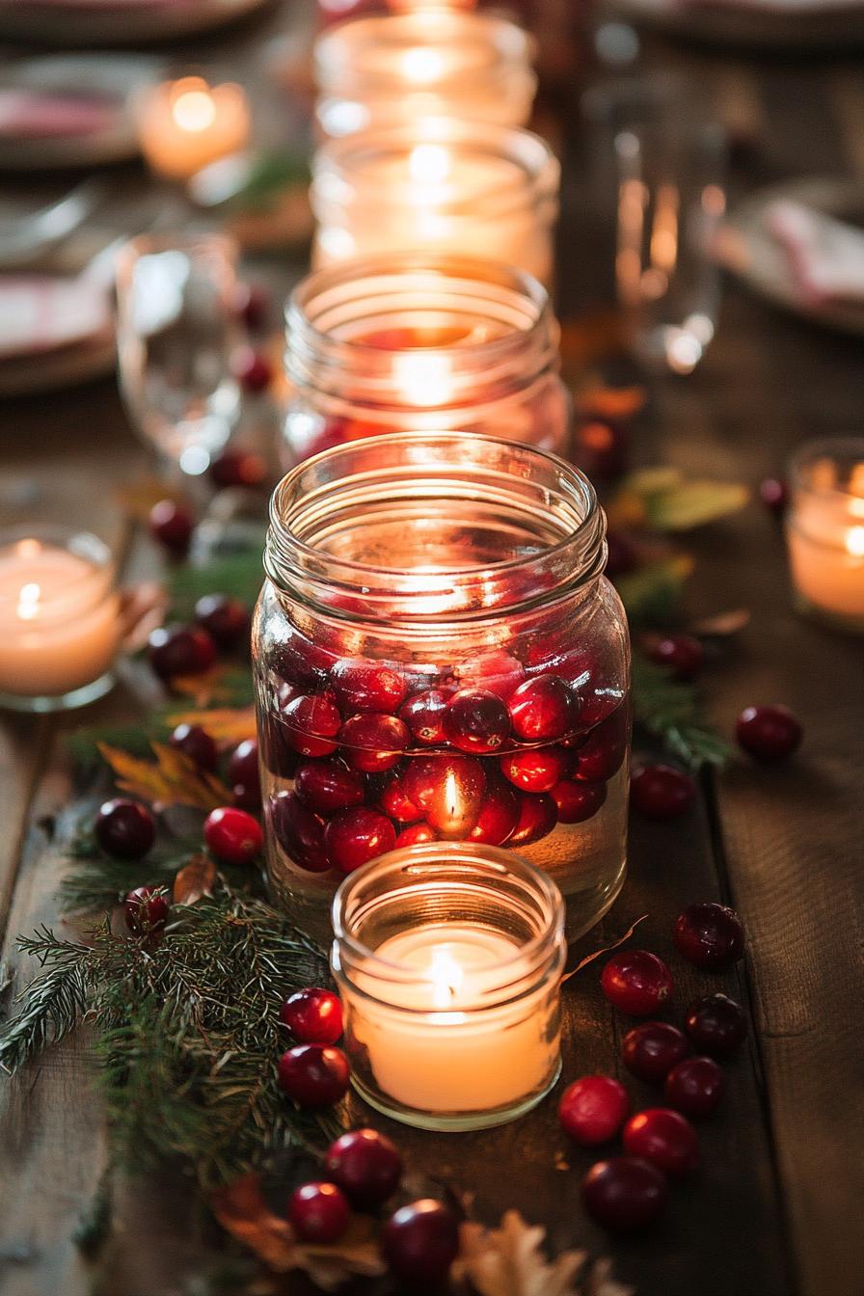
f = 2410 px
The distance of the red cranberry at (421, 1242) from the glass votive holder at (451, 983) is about 6.0 cm.
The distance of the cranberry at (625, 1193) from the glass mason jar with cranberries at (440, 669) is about 13.5 cm.
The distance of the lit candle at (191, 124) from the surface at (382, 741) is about 63.4 cm.
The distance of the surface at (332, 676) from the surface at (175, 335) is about 30.2 cm.
